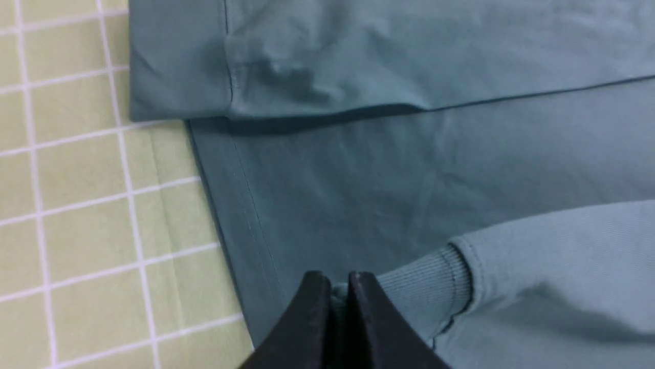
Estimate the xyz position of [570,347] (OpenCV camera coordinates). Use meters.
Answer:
(0.126, 0.082, 0.244)

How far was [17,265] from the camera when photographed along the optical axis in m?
0.24

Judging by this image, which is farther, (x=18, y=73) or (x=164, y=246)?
(x=18, y=73)

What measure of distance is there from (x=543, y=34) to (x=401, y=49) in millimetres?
97

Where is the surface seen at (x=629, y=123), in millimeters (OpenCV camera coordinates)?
(190, -43, 294)

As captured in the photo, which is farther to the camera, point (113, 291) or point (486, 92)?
point (486, 92)

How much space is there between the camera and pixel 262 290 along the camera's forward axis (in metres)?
0.25

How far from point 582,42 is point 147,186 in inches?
11.38

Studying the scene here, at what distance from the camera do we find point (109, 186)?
10.30 inches

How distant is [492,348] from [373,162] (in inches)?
4.70

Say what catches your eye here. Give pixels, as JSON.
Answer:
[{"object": "ribbed cuff", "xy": [420, 292]}]

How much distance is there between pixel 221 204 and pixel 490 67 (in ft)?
0.62

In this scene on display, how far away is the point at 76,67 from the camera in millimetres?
282

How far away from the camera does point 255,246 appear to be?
0.841ft

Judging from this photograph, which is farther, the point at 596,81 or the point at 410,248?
the point at 596,81

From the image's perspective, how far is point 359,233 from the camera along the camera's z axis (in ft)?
0.86

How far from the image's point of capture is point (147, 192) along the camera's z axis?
262 millimetres

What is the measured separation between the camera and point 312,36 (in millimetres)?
285
